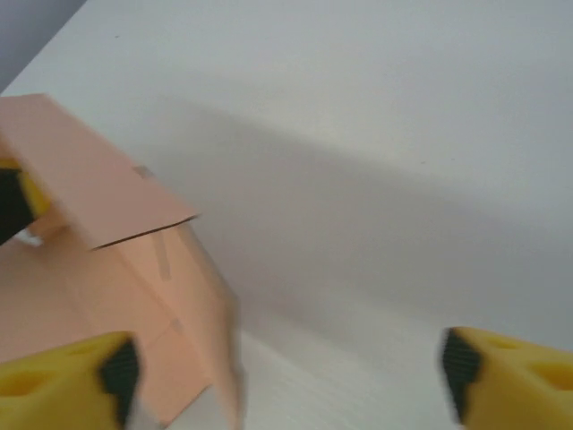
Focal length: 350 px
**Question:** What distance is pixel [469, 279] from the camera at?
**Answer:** The camera is 23 centimeters from pixel [469, 279].

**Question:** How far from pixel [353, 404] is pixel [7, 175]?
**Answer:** Around 26 centimeters, point to point.

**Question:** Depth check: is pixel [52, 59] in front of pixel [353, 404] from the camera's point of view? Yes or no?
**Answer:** no

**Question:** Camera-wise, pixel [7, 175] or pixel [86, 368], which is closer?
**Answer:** Pixel [86, 368] is closer to the camera.

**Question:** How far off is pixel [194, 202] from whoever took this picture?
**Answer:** Pixel [194, 202] sits about 33 centimeters away.

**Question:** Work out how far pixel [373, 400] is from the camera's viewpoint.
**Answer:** Approximately 21 centimeters.

